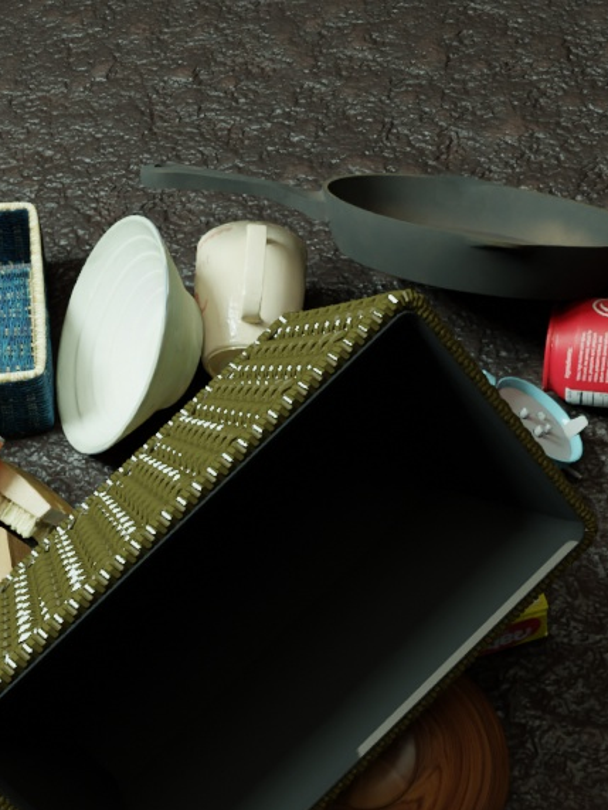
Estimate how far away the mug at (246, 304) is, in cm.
96.2
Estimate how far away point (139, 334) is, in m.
0.932
